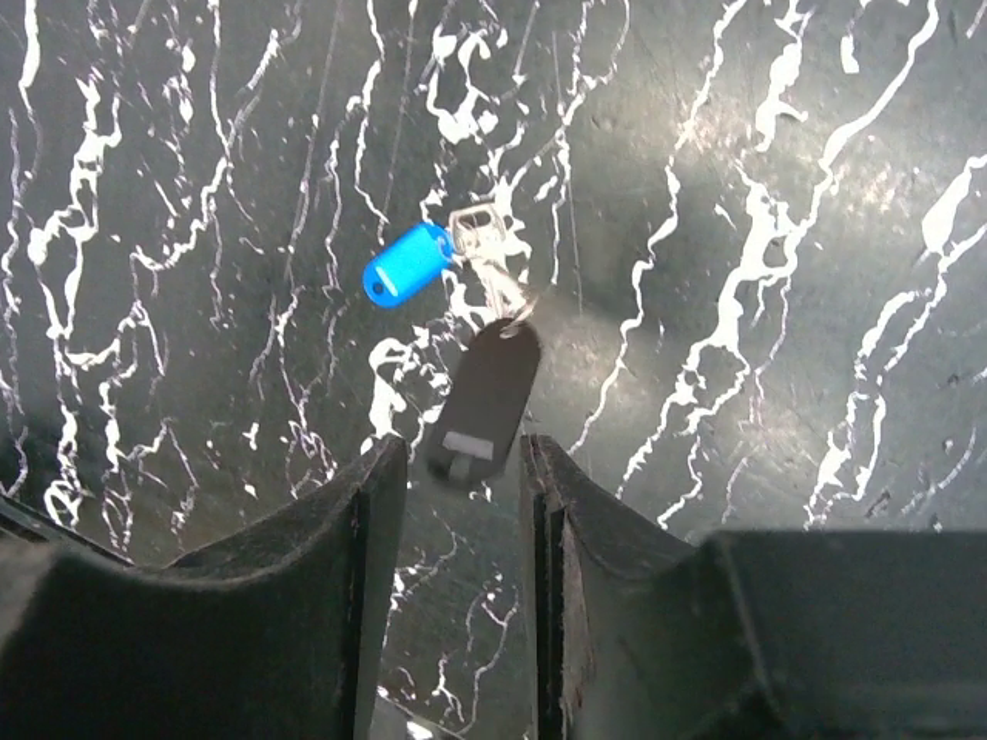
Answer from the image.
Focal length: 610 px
if the fingers only open to 2 inches, is the blue key @ (420, 255) too wide for them? Write 1 for yes and 0 for no.
0
Considering the location of the dark key @ (509, 347), what displacement along the camera's left/right, up/down and forward/back would the blue key @ (420, 255) need to reach it? [inches] Count right and down and forward as positive.
+1.5, +1.6, +0.0
